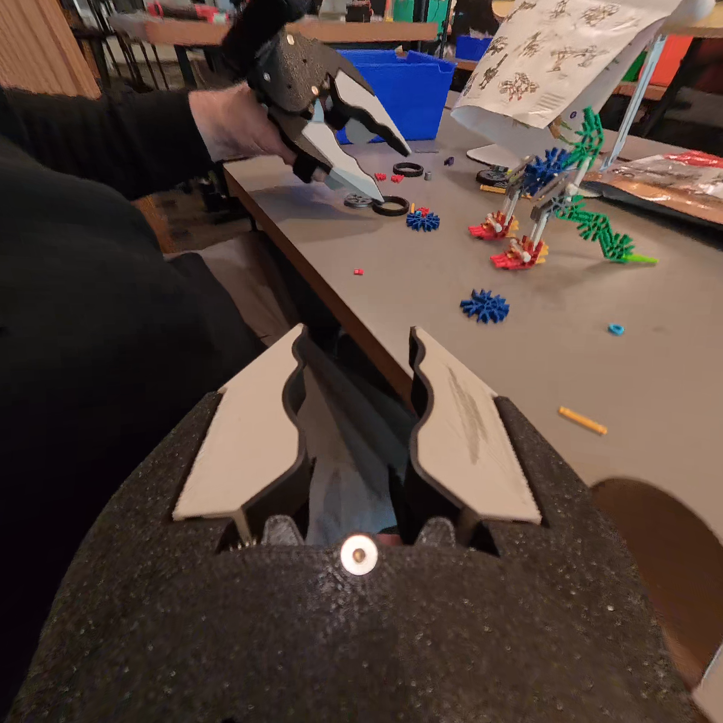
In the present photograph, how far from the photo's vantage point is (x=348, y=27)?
75.4 cm

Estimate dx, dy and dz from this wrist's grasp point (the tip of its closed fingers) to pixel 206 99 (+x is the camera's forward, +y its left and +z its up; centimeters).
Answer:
(16.0, 16.0, 25.4)

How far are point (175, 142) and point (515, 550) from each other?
1.452 feet

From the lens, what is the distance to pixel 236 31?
24.4 centimetres

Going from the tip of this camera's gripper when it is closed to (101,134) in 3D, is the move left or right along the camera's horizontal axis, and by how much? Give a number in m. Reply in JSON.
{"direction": "left", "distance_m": 0.262}

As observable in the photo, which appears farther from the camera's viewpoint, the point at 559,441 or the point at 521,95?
the point at 521,95

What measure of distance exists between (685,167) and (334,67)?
559 millimetres

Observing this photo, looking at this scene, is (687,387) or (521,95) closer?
(687,387)

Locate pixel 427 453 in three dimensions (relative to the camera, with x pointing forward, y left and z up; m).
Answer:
(0.074, -0.016, -0.023)

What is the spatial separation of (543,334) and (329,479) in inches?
8.69

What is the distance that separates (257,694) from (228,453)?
45mm

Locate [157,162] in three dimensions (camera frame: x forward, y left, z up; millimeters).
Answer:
(332, 223, 217)

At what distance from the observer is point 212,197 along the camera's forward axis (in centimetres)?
50.9

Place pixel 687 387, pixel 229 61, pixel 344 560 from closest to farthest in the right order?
pixel 344 560 → pixel 687 387 → pixel 229 61

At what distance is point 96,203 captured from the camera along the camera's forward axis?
18.8 cm

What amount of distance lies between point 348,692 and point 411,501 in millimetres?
43

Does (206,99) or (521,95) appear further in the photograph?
(521,95)

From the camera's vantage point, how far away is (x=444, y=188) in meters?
0.420

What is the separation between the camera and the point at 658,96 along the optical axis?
1.268 meters

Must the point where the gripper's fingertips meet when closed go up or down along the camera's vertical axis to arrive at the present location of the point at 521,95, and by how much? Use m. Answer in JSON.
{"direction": "up", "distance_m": 0.282}

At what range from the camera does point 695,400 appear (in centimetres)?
19.5

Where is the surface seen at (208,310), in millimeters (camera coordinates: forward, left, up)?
(267, 135, 45)

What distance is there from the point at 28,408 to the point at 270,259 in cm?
36.4

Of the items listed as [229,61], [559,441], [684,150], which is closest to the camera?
[559,441]

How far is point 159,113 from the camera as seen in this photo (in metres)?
0.310

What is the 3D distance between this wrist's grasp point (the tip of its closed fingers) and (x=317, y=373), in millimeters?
189

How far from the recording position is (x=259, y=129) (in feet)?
1.026
